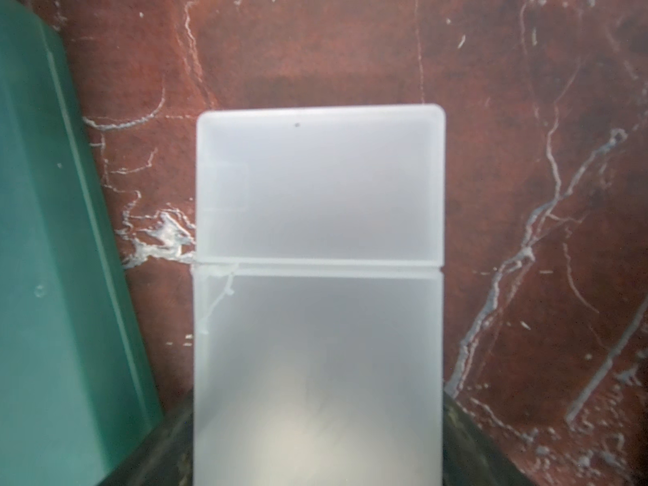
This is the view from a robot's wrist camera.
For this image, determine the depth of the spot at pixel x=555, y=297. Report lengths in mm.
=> 99 mm
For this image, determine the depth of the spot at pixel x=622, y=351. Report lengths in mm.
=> 98 mm
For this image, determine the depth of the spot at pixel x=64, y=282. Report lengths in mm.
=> 79 mm
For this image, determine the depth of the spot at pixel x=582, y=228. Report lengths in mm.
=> 99 mm
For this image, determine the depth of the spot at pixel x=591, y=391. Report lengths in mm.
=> 99 mm
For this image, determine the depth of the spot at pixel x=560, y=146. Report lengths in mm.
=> 99 mm
